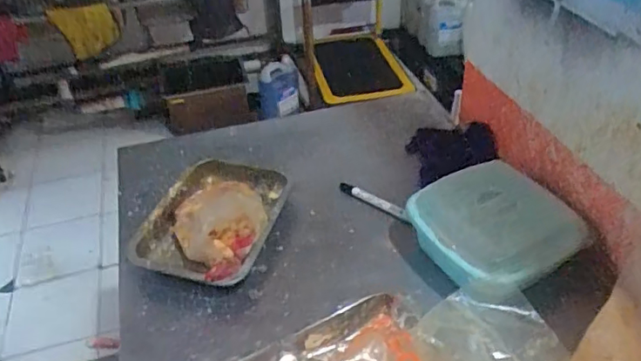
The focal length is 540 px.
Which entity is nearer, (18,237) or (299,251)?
(299,251)

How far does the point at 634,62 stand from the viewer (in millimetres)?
634

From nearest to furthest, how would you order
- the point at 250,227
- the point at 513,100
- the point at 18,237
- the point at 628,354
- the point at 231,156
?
the point at 628,354, the point at 250,227, the point at 513,100, the point at 231,156, the point at 18,237

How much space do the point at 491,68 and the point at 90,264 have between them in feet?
5.637

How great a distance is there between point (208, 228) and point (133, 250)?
0.429 ft

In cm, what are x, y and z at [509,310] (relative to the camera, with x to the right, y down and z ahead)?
(23.5, 16.2, 66.5)

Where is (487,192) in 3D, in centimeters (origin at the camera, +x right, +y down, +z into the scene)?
(23.6, 1.7, 75.6)

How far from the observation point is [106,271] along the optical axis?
77.83 inches

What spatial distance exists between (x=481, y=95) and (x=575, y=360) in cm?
52.3

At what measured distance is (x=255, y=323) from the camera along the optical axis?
0.756 metres

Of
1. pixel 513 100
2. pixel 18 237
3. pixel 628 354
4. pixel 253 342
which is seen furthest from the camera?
pixel 18 237

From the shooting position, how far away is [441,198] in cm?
75.9

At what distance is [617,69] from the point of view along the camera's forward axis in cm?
66.0

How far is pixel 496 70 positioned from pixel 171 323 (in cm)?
69.0

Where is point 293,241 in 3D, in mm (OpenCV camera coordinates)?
(-44, 98, 864)

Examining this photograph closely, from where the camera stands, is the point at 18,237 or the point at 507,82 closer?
the point at 507,82

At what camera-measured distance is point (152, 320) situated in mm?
767

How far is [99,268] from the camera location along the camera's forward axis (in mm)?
2003

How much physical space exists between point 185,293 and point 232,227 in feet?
0.386

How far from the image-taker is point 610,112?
0.688m

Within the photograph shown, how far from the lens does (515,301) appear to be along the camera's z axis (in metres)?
0.672

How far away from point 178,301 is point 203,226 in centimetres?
11.4
